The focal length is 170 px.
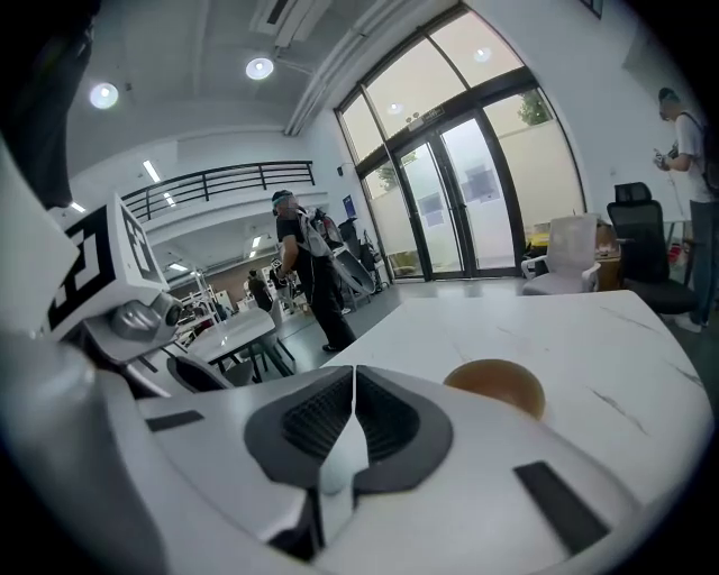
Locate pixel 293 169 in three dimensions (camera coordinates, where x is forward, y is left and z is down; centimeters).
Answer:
(366.4, 159.2, -288.7)

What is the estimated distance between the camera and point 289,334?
9.159 ft

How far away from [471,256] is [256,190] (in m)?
4.468

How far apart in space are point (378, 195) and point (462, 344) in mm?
3605

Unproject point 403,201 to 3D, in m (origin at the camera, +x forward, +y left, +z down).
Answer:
(2.873, -0.864, -1.497)

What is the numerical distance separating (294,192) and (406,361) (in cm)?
419.5

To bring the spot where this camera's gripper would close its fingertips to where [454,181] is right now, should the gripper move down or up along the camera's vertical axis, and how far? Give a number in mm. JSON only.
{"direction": "up", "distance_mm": 1587}

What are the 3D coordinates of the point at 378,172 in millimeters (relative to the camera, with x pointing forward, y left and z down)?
(3076, -432, -2256)

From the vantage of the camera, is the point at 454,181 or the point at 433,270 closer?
the point at 454,181

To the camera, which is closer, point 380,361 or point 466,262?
point 380,361

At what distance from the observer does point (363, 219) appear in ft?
11.348

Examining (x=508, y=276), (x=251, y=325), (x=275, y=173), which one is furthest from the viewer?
(x=275, y=173)

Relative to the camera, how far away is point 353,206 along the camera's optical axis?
3479 millimetres

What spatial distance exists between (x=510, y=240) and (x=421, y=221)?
1.475m

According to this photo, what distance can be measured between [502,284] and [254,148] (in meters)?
5.655

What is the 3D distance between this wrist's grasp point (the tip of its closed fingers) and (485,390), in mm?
206

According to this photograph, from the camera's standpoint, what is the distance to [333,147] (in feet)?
10.576

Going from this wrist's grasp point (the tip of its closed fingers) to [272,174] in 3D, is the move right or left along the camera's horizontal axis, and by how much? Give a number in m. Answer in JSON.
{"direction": "left", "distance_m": 1.994}

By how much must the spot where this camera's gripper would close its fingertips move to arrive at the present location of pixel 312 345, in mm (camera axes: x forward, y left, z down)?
(2050, 582, 784)

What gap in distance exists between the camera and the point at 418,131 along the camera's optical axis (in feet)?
6.897

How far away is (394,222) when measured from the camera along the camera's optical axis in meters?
3.246

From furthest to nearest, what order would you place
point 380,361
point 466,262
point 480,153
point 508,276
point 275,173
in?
point 275,173
point 466,262
point 508,276
point 480,153
point 380,361

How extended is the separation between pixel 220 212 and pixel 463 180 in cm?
421.1

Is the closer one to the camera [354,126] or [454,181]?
[454,181]

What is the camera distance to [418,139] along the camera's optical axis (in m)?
2.213

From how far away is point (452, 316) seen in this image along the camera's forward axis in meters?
0.409

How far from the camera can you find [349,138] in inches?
124.50
